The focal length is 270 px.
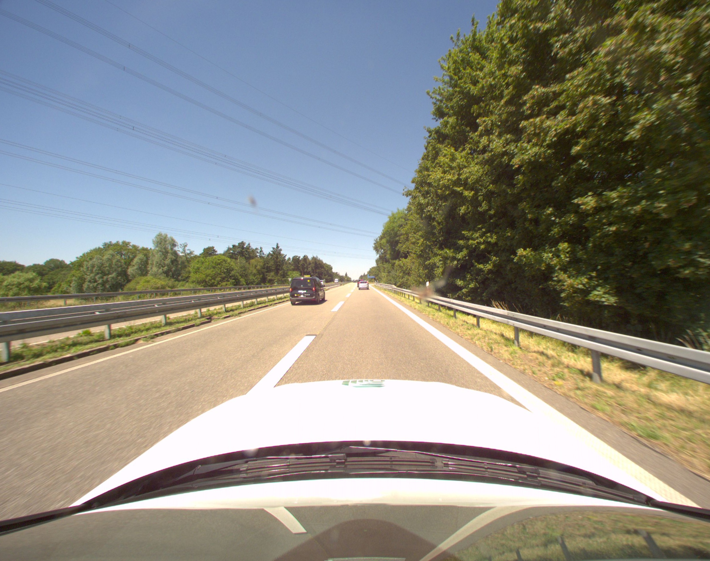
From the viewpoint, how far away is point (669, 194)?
4346 millimetres

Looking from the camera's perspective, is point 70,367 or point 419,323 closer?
point 70,367

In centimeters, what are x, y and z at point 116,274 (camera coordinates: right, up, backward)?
(-6653, 130, -7259)

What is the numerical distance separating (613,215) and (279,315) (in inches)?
467

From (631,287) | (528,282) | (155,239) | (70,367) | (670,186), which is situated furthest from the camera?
(155,239)

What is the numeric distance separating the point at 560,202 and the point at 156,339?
11.9 m

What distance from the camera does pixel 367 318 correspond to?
36.0ft

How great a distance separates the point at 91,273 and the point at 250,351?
305 ft

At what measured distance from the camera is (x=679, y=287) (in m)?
5.57

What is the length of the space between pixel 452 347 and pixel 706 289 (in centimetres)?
507

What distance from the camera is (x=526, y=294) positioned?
9.54m

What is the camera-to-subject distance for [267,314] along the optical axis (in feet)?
43.3

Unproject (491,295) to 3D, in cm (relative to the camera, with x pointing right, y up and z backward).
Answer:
(548, -67, -1104)

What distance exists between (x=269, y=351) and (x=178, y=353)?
201cm

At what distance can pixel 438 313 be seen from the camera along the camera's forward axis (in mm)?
11725

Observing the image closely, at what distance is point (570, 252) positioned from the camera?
6633mm

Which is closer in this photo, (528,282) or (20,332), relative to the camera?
(20,332)

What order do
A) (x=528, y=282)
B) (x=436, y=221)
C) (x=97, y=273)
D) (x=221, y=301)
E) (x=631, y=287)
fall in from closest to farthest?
(x=631, y=287) → (x=528, y=282) → (x=221, y=301) → (x=436, y=221) → (x=97, y=273)

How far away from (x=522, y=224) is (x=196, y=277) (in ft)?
271

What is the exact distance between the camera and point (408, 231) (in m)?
35.4

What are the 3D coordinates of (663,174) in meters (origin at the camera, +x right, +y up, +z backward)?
(5.24, 1.78, -4.59)

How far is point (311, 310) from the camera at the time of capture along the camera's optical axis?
1481 cm

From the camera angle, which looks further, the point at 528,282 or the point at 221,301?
the point at 221,301
